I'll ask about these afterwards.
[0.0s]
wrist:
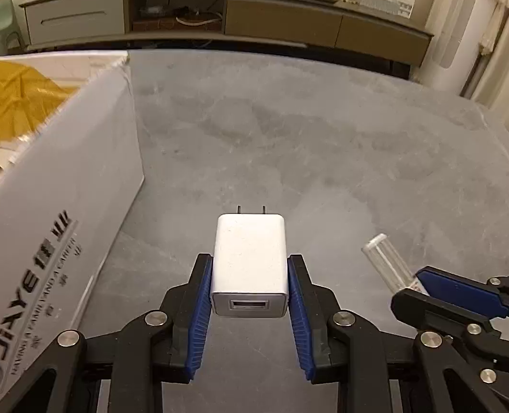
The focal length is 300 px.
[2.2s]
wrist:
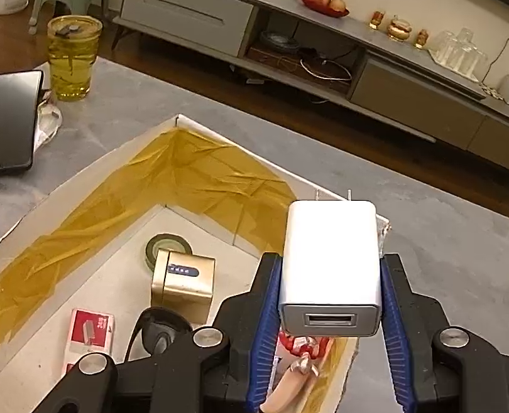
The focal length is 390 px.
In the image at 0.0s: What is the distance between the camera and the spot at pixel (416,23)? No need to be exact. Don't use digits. one hundred thirty-seven centimetres
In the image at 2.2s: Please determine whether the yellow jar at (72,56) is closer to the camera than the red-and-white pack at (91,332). no
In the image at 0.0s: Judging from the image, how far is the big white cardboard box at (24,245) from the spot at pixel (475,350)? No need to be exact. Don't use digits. nineteen centimetres
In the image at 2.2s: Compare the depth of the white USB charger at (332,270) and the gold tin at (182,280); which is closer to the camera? the white USB charger
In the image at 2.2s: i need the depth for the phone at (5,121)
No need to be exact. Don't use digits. forty-one centimetres
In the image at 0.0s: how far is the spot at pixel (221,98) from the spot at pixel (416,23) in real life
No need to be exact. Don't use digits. one hundred seventy-seven centimetres
